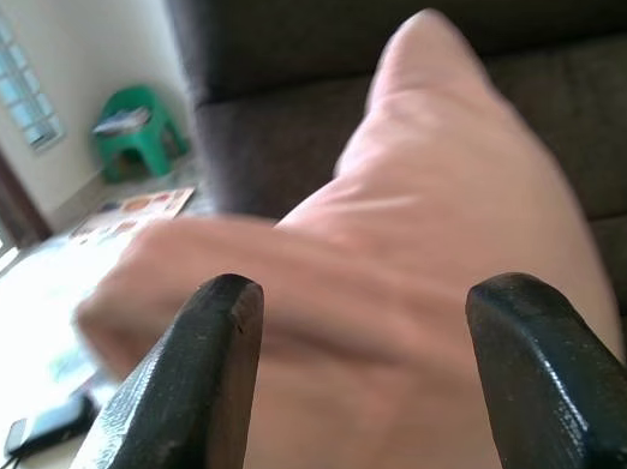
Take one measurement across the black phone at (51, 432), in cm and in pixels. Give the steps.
Real size ≈ 5.9 cm
Edge pixels: (43, 413), (56, 443)
Size in pixels = √((56 - 43)² + (443 - 413)²) = 33 px
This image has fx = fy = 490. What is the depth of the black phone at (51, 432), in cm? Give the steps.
Depth = focal length × real size / size in pixels = 490 × 5.9 / 33 = 87.6 cm
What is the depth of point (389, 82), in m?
0.375
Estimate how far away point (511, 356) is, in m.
0.080
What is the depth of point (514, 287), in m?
0.089
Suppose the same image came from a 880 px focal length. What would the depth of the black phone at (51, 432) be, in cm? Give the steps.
Depth = focal length × real size / size in pixels = 880 × 5.9 / 33 = 157.3 cm
